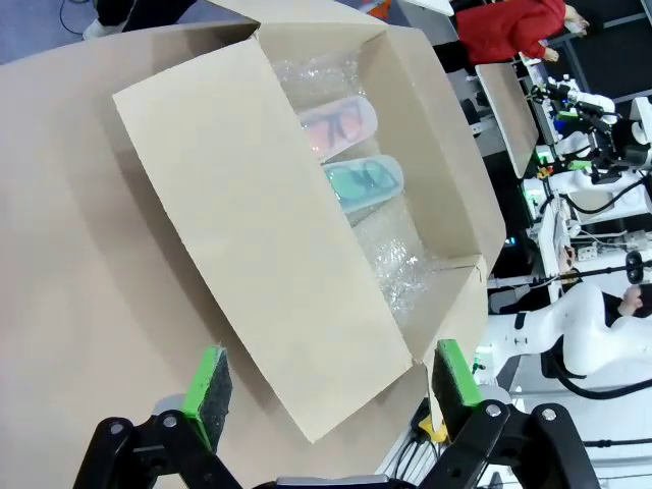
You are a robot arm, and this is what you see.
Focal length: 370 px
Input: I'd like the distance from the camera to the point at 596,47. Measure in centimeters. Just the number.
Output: 287.6
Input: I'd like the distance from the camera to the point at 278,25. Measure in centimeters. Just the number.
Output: 29.1
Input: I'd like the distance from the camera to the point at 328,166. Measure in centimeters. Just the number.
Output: 41.4
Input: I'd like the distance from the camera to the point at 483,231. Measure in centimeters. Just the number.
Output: 80.4
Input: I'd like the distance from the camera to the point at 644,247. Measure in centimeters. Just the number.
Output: 342.6
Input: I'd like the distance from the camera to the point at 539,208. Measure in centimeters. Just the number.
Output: 176.4
